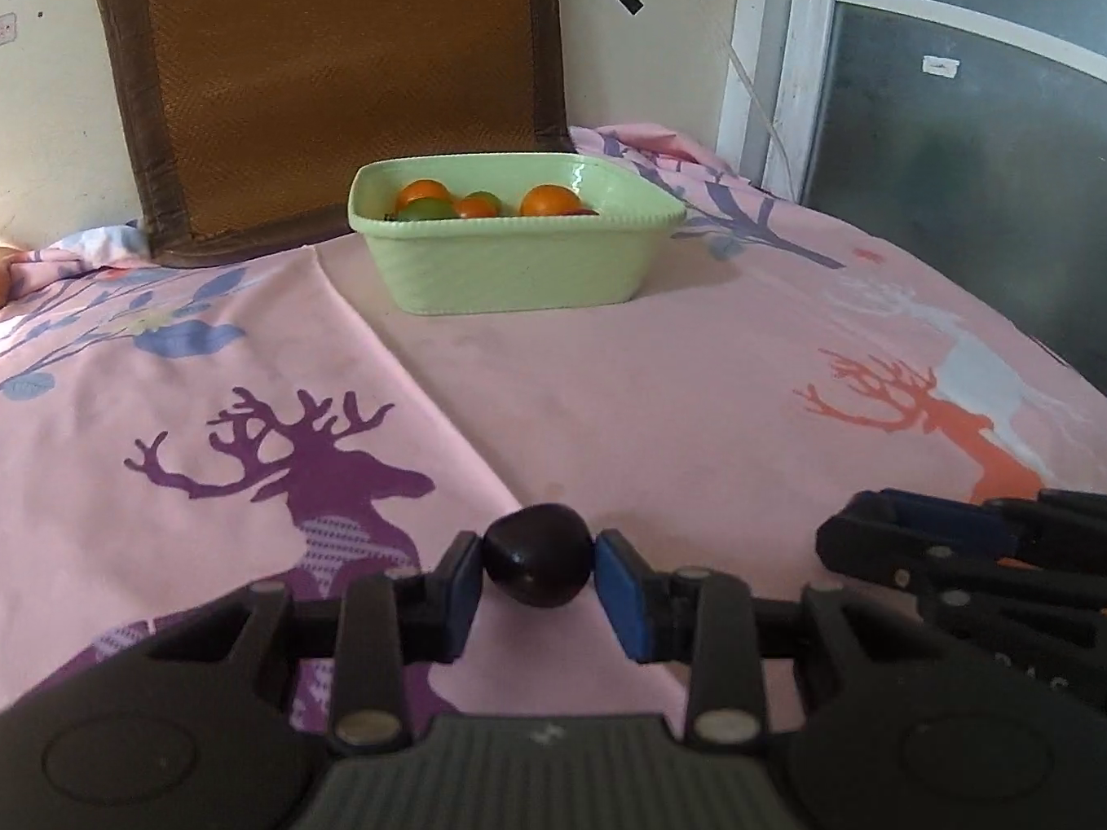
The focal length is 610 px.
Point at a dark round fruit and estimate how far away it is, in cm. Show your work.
Location: (539, 551)
Endpoints: (538, 505), (538, 607)
Apparent span = 607 - 505 = 102 px
True span ~ 2.5 cm
Distance from the camera = focal length * true span / apparent span = 610 * 2.5 / 102 = 15.0 cm
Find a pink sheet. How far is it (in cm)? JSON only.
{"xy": [145, 441], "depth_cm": 20.2}
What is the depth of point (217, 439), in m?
0.207
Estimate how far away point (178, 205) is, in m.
0.398
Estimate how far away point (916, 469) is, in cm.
22.4
